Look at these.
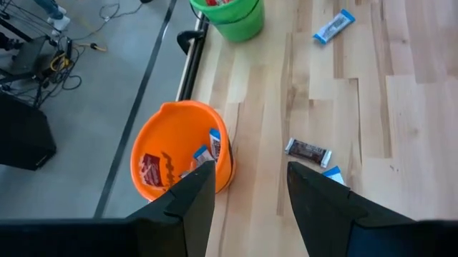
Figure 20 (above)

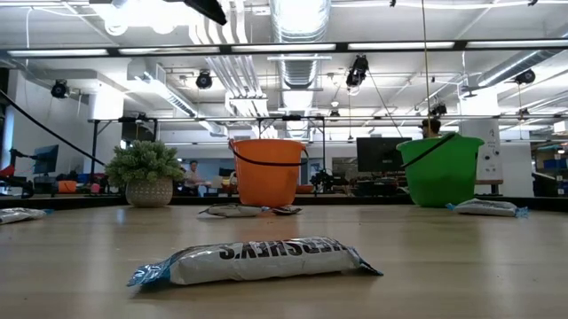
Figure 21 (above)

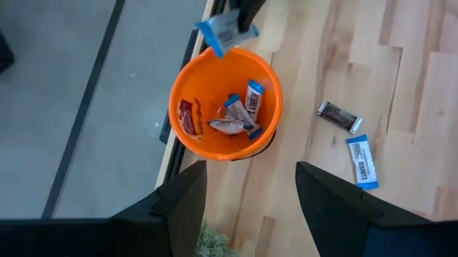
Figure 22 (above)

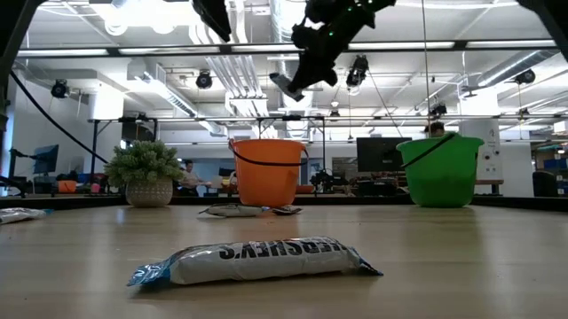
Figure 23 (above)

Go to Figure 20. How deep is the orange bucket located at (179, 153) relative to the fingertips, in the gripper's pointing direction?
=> Approx. 0.321 m
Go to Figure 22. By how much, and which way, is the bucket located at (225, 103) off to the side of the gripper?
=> 0.021 m left
